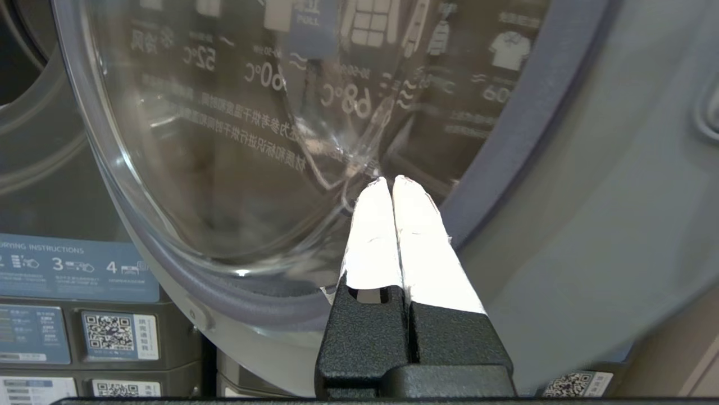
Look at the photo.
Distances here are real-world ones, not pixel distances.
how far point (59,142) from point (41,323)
10.5 in
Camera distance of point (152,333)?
21.4 in
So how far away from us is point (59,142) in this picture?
17.1 in
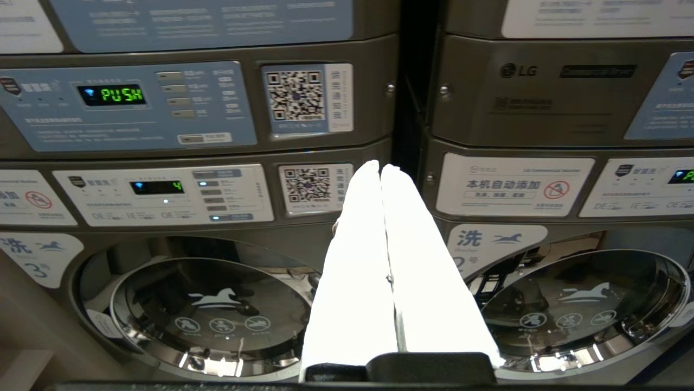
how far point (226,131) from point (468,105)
11.4 in
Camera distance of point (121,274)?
25.3 in
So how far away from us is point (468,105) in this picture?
16.5 in
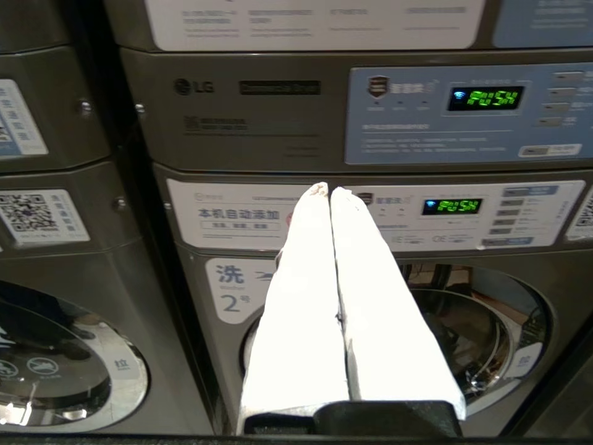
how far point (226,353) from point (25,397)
17.8 in
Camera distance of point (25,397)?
31.6 in
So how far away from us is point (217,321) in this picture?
25.4 in
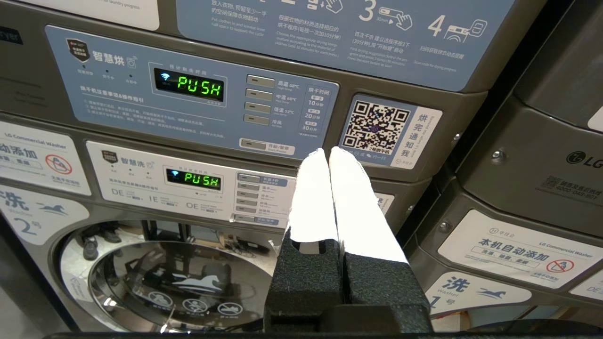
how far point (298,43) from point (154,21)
5.2 in
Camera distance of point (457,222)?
17.2 in
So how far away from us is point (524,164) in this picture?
14.0 in
